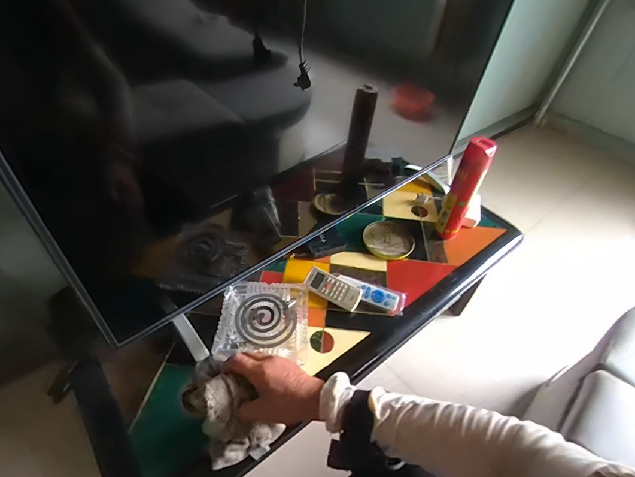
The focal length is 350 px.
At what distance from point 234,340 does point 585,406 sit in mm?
755

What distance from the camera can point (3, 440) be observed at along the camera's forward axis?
90.7cm

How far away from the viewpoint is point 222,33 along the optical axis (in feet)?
6.503

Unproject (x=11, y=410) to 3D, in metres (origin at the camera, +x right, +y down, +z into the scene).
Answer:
(-0.831, 0.466, 0.944)

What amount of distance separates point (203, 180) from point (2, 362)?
844 millimetres

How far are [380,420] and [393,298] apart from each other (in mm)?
413

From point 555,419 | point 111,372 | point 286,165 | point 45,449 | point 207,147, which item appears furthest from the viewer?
point 286,165

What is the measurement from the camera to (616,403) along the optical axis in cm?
71.4

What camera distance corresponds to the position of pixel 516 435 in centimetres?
34.9

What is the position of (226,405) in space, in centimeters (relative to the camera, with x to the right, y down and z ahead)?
(-11.8, 21.8, 45.3)

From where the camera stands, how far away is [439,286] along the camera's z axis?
0.959m

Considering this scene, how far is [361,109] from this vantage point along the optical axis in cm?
102.6

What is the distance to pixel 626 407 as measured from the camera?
703 mm

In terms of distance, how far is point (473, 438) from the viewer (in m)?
0.365

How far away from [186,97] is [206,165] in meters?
0.257

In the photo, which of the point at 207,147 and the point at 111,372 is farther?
the point at 207,147

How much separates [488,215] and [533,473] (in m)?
0.877

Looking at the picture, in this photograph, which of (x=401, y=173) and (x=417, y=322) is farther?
(x=401, y=173)

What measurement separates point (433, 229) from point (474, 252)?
0.130 m

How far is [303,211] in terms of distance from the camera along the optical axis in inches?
40.14

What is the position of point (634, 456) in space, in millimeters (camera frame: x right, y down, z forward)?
(623, 428, 682)

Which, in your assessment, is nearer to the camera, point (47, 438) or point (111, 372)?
point (111, 372)

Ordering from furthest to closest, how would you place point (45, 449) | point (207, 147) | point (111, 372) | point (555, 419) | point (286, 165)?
point (286, 165) → point (207, 147) → point (45, 449) → point (555, 419) → point (111, 372)
